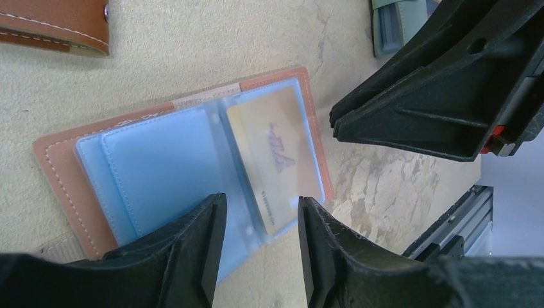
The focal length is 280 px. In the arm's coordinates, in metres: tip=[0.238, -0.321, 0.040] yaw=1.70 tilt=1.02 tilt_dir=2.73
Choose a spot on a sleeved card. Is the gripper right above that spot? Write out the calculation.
Sleeved card: pixel (272, 151)
Where the gripper would land: (240, 195)
Offset right in the image ≈ 0.023 m
Offset up in the image ≈ 0.026 m
Image right, in the arm's axes = (cos(yaw), sin(yaw)) = (cos(1.70), sin(1.70)) = (-0.129, 0.992)
Image up, in the arm's axes = (-sin(yaw), cos(yaw)) = (-0.992, -0.129)
Move = offset right × image right + offset up × image up = 0.023 × (-0.129, 0.992) + 0.026 × (-0.992, -0.129) = (-0.029, 0.019) m
New position = tip + move = (0.238, -0.321) + (-0.029, 0.019) = (0.209, -0.302) m
Length of the move = √((-0.029)² + 0.019²) = 0.035 m
Lined up (within 0.02 m)? 0.035 ≥ 0.02, so no
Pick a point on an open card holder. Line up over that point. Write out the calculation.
Open card holder: pixel (58, 161)
Where the gripper would land: (240, 195)
Offset right in the image ≈ -0.085 m
Offset up in the image ≈ 0.022 m
Image right, in the arm's axes = (cos(yaw), sin(yaw)) = (cos(1.70), sin(1.70)) = (-0.129, 0.992)
Image up, in the arm's axes = (-sin(yaw), cos(yaw)) = (-0.992, -0.129)
Move = offset right × image right + offset up × image up = -0.085 × (-0.129, 0.992) + 0.022 × (-0.992, -0.129) = (-0.011, -0.087) m
New position = tip + move = (0.238, -0.321) + (-0.011, -0.087) = (0.227, -0.408) m
Length of the move = √((-0.011)² + (-0.087)²) = 0.088 m
Lined up to begin with (within 0.02 m)? 0.088 ≥ 0.02, so no
